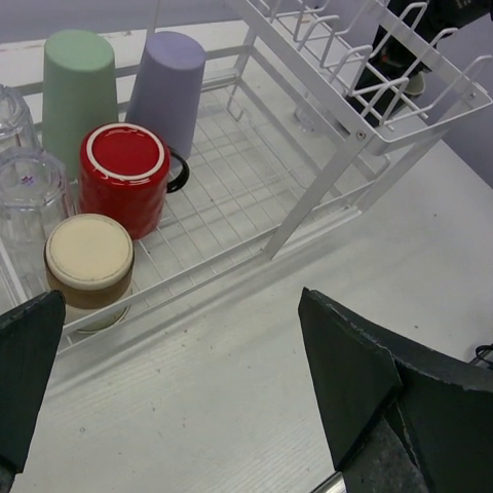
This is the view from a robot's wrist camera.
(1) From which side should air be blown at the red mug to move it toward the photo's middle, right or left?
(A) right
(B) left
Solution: B
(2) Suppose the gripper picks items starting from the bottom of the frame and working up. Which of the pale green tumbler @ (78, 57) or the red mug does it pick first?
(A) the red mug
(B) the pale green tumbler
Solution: A
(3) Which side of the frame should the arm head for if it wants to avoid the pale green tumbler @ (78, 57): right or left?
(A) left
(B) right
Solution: B
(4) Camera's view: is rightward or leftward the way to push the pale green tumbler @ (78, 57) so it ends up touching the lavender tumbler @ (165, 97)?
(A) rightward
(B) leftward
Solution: A
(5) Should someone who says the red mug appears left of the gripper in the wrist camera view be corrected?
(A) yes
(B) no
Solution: B
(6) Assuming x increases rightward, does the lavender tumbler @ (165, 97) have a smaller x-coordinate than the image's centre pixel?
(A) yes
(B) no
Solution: A
